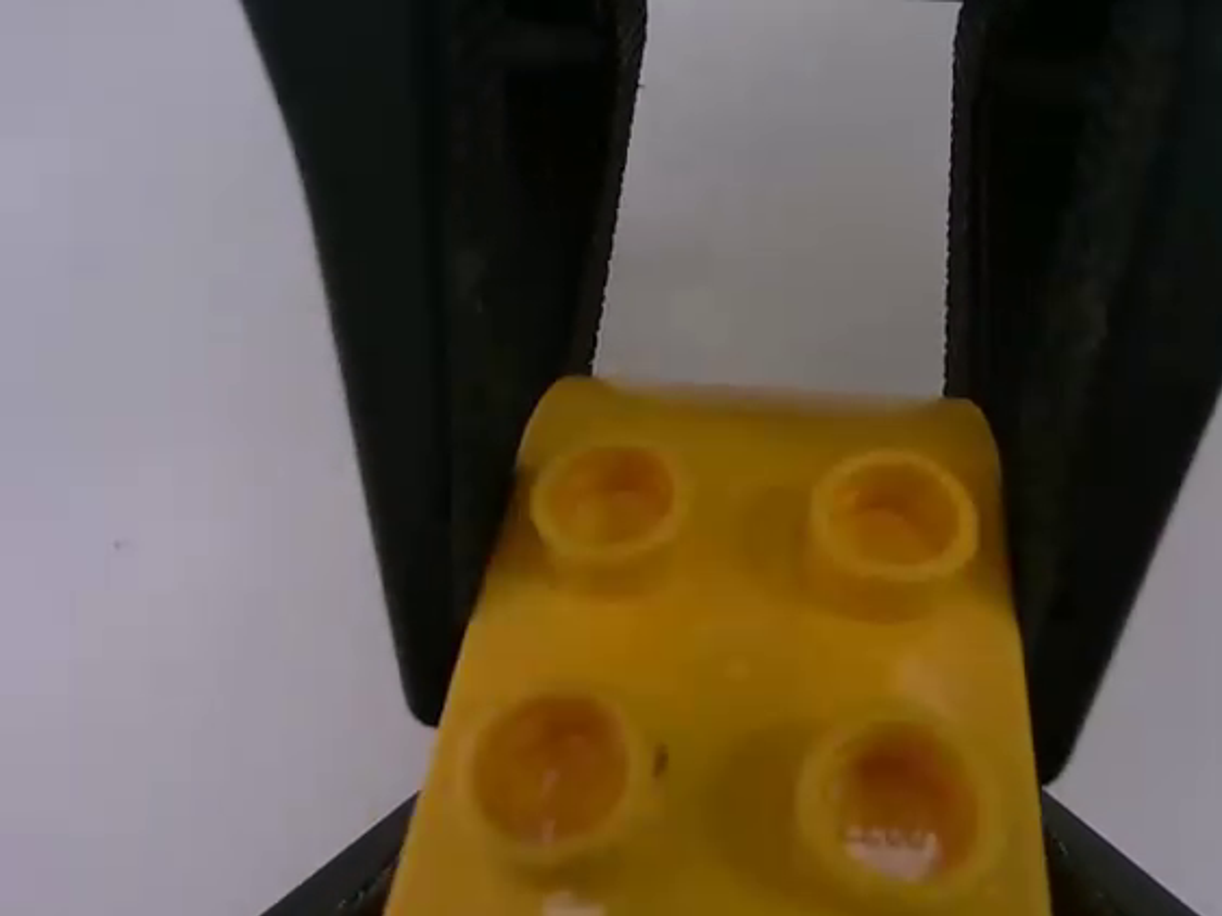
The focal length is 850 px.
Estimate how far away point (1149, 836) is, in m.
0.10
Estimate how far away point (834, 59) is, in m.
0.19
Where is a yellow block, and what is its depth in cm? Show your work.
Location: (730, 797)
Edge pixels: (446, 710), (1025, 710)
Span in pixels = 1025 − 446 = 579 px
Physical span ≈ 3.5 cm
Distance from the camera = focal length × physical span ÷ span in pixels = 850 × 3.5 ÷ 579 = 5.1 cm
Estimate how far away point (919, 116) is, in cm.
17.5
